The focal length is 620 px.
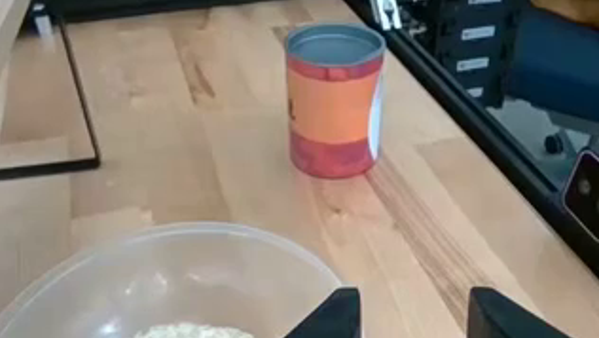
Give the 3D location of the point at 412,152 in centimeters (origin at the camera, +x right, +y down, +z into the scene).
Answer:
(9.3, -1.3, 49.6)

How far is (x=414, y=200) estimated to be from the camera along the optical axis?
1.470 ft

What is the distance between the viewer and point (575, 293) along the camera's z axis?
0.366m

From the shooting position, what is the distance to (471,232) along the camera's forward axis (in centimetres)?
41.7

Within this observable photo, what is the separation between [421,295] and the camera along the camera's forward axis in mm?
371

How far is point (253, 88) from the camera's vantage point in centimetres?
58.4

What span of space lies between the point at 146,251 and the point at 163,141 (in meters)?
0.178

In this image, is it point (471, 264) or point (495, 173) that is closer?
point (471, 264)

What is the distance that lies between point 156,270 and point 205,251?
0.029m

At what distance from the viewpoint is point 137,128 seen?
1.736 feet

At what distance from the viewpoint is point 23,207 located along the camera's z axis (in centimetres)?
44.9

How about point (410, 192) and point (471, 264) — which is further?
point (410, 192)

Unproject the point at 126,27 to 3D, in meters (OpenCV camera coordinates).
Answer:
(-0.187, -0.153, 0.697)

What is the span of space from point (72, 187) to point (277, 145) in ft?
0.517

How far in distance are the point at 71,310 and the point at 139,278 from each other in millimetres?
39

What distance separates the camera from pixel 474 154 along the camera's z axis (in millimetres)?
493

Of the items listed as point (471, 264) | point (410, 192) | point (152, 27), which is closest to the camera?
point (471, 264)

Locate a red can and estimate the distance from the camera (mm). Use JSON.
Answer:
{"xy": [332, 97], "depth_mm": 431}
